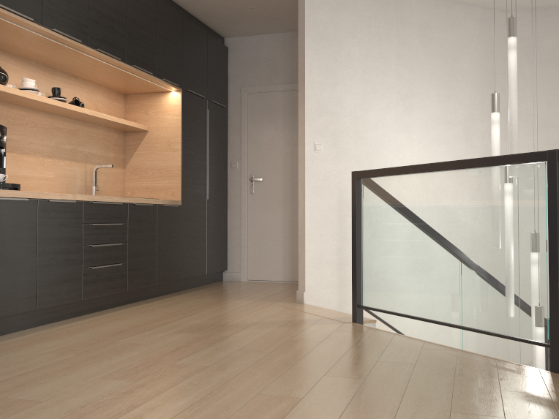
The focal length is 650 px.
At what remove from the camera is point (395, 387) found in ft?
8.84

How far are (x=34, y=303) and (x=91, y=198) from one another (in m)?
0.92

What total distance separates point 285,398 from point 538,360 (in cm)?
271

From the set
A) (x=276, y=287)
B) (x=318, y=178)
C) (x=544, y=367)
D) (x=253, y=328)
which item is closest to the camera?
(x=253, y=328)

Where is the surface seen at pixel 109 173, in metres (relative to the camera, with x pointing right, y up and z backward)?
(-1.56, 0.33, -5.88)

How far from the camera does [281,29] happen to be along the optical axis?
6.89m

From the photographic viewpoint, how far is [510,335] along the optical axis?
3233 millimetres

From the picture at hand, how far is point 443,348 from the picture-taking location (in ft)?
11.5

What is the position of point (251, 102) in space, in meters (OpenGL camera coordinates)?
(-0.31, 1.18, -7.09)

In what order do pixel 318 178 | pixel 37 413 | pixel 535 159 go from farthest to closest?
pixel 318 178, pixel 535 159, pixel 37 413

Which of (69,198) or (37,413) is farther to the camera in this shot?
(69,198)

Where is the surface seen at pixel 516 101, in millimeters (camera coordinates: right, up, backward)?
(1636, 749, -4555)

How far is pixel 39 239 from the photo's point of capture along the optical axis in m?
3.98

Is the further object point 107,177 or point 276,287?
point 276,287

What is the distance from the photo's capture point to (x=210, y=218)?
6664 mm

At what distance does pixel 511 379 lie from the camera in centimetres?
285

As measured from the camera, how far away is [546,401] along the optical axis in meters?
2.52

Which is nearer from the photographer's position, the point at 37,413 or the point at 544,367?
the point at 37,413

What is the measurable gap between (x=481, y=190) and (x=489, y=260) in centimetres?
36

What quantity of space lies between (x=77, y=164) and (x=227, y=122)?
215 cm

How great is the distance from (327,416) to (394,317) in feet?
7.49

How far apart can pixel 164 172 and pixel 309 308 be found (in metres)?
1.99

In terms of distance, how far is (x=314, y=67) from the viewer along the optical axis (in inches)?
209
